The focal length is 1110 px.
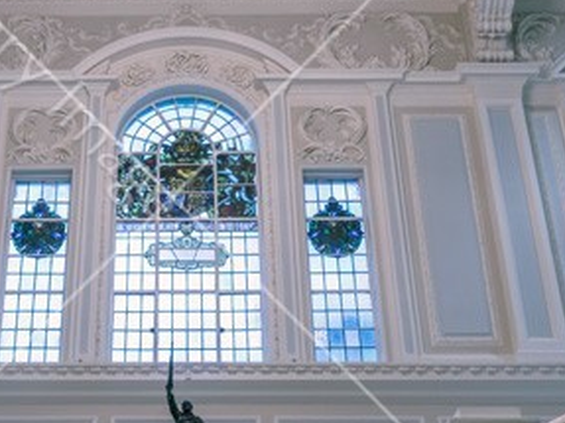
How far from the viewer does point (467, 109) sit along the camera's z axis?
33.4 ft

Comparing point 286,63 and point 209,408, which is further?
point 286,63

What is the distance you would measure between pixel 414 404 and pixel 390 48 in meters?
3.61

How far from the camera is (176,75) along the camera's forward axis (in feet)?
33.6

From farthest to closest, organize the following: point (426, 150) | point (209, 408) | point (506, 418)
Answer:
1. point (426, 150)
2. point (209, 408)
3. point (506, 418)

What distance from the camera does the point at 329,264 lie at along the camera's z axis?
9.37 meters

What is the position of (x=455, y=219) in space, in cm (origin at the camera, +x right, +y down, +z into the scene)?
(145, 7, 951)

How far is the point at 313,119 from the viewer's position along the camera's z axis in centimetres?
1007

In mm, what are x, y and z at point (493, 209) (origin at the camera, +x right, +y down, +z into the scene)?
(1767, -18, 9574)

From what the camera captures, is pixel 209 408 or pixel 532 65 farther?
pixel 532 65

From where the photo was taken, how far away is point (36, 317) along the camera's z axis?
350 inches

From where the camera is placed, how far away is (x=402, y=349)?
344 inches

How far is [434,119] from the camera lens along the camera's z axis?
10095 millimetres

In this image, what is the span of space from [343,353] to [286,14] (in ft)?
11.5

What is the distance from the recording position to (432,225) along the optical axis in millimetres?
9445

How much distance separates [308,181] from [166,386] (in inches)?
98.1

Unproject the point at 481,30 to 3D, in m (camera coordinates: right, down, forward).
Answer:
(1.81, -1.66, 10.33)

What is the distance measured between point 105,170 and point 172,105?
1082 mm

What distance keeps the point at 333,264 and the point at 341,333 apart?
2.21ft

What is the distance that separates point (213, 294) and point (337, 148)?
1.78 meters

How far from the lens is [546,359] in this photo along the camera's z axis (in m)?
8.69

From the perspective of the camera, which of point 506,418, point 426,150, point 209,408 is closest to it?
point 506,418
